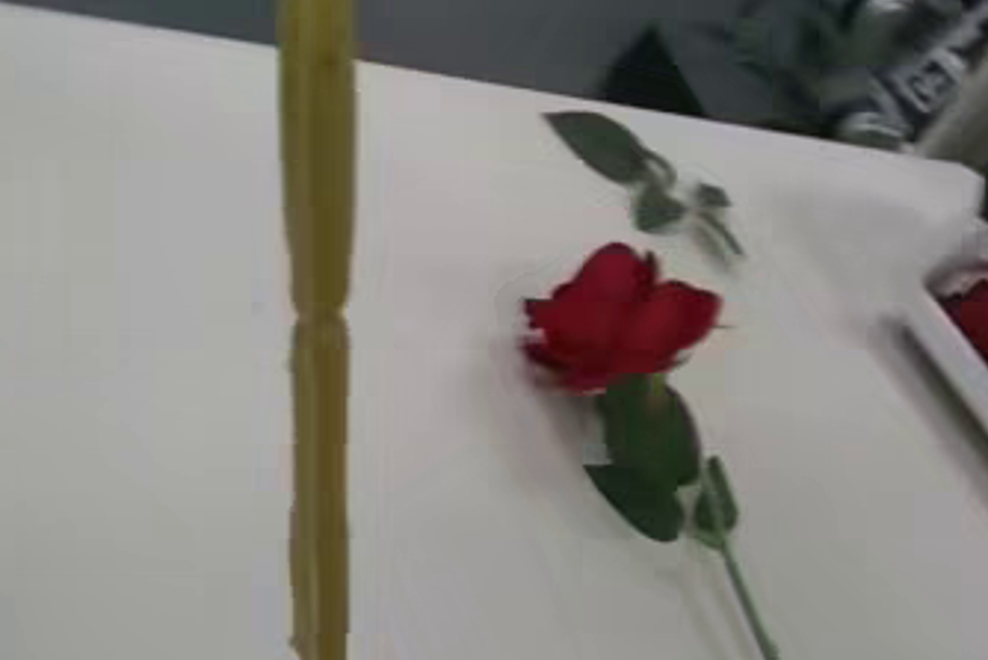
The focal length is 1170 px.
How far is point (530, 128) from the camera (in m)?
0.736
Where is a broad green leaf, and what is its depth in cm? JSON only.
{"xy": [610, 149], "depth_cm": 76.5}
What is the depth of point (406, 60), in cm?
229.8
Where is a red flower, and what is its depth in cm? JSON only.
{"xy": [619, 312], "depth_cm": 53.6}
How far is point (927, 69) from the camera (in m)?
2.193
